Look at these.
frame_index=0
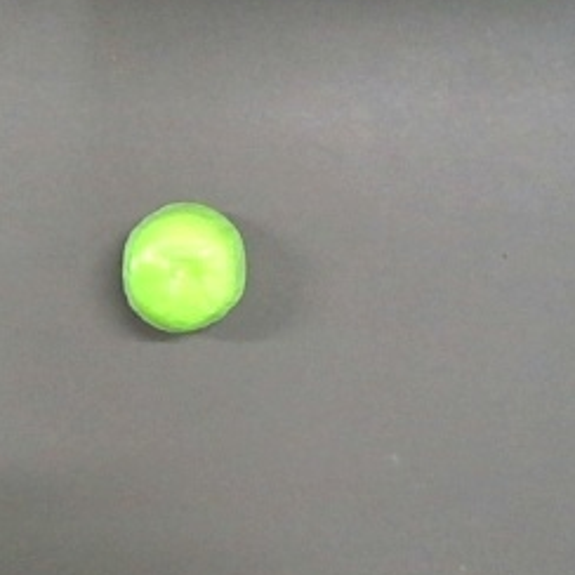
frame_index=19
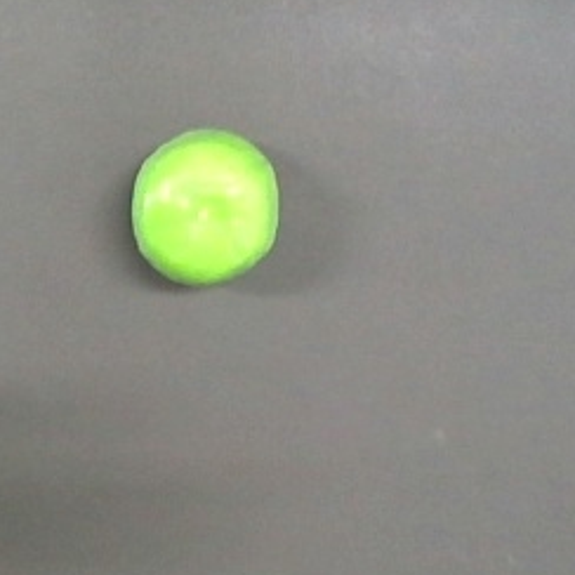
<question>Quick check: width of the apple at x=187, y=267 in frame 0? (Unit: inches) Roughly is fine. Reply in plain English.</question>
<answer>Measured across, the apple at x=187, y=267 in frame 0 comes to 3 inches.</answer>
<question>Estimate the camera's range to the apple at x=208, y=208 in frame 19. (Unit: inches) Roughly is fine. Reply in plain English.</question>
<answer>The estimated depth of the apple at x=208, y=208 in frame 19 from the camera is 16 inches.</answer>
